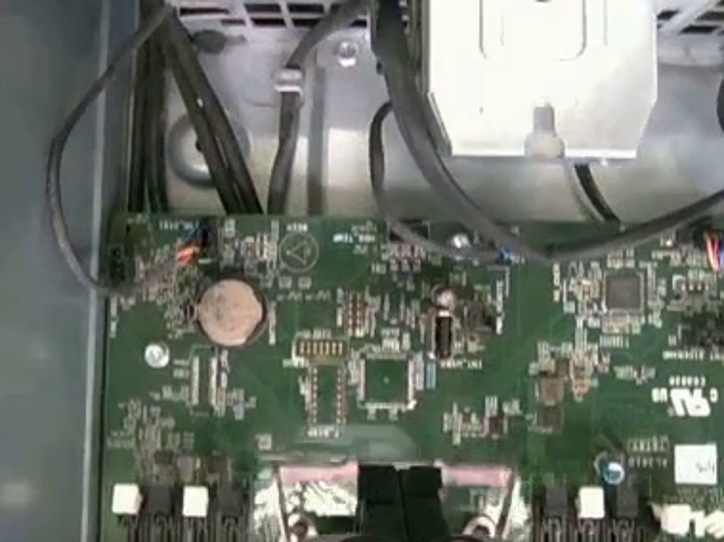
How much is the distance from pixel (x=41, y=159) to pixel (x=207, y=14)?
A. 4.1 cm B. 23.4 cm C. 13.1 cm D. 7.3 cm
D
What's the z-distance of the motherboard located at (x=381, y=371) from the camera?
A. 11.9 cm B. 97.9 cm C. 24.0 cm D. 48.5 cm
C
How much farther into the scene does pixel (x=302, y=130) lie than pixel (x=686, y=518)?
A. 7.3 cm B. 3.5 cm
B
Straight-line distance, the motherboard located at (x=381, y=371) to pixel (x=612, y=426)?
A. 7.4 cm B. 3.4 cm
A
What's the camera depth reading for pixel (x=612, y=426)?
A. 45.4 cm B. 24.0 cm C. 86.0 cm
B
Tell me the distance from the viewpoint to pixel (x=270, y=218).
A. 13.6 cm B. 42.4 cm C. 7.7 cm D. 24.0 cm
D
Farther one, pixel (x=207, y=14) or pixel (x=41, y=159)?
A. pixel (x=207, y=14) B. pixel (x=41, y=159)
A
